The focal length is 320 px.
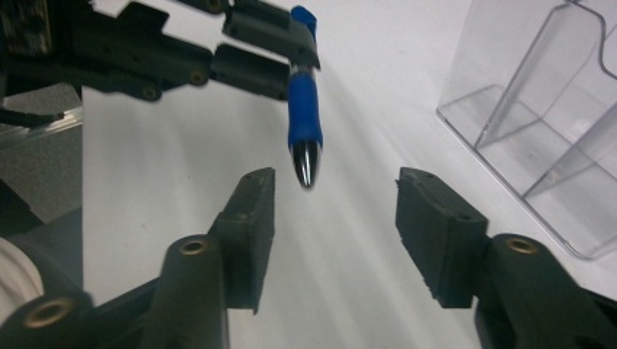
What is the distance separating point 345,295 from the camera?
0.165 meters

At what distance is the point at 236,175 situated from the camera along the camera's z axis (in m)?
0.213

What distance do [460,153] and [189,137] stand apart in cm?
19.0

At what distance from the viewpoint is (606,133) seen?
126 millimetres

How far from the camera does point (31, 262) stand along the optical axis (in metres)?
0.201

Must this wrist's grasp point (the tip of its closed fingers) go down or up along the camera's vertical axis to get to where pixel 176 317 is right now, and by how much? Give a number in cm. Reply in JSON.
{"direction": "down", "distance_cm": 1.6}

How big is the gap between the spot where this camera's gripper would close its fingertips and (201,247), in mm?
56

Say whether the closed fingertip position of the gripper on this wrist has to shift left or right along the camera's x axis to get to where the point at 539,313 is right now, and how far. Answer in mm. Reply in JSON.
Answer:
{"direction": "right", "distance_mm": 27}

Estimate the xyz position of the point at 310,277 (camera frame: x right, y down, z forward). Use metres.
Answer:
(0.002, 0.056, 0.172)

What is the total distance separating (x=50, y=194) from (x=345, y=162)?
1.185 metres

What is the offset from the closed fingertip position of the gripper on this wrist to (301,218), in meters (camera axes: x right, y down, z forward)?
(-0.012, 0.021, 0.079)

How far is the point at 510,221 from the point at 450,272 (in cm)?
13.7

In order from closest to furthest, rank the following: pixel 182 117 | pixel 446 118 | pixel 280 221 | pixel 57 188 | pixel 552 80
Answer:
pixel 552 80 < pixel 280 221 < pixel 446 118 < pixel 182 117 < pixel 57 188

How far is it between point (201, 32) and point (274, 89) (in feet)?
0.698

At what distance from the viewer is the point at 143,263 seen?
0.610ft

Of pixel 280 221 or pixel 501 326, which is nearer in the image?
pixel 501 326

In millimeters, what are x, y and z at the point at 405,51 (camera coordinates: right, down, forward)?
(83, -104, 268)

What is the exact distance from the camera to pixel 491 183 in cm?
19.3

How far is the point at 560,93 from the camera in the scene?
13.5 centimetres

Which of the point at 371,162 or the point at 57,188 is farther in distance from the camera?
the point at 57,188

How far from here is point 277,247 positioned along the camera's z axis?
0.183 metres

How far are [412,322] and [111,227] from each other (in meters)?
0.187

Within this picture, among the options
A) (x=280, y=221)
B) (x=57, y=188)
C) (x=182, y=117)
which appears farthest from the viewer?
(x=57, y=188)

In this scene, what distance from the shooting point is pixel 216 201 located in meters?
0.204

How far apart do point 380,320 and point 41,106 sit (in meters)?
1.616

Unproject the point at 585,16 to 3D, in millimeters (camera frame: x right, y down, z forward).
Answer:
(103, -58, 116)

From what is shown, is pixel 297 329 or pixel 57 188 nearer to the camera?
pixel 297 329
